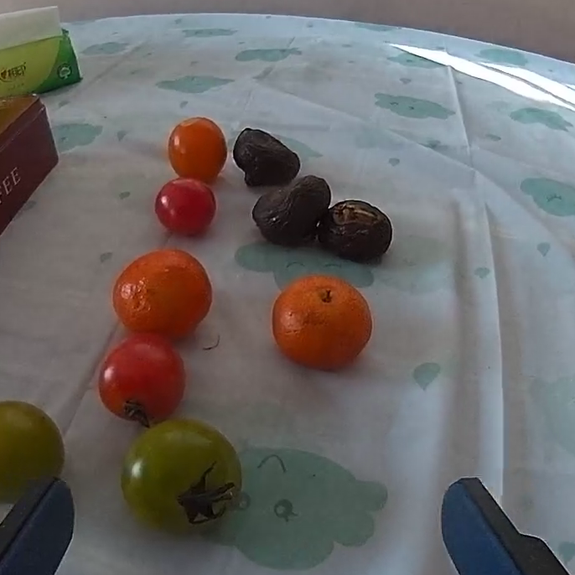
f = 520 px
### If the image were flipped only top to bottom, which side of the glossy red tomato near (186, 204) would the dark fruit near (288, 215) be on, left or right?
Right.

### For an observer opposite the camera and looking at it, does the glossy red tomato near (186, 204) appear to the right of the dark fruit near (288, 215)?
Yes.

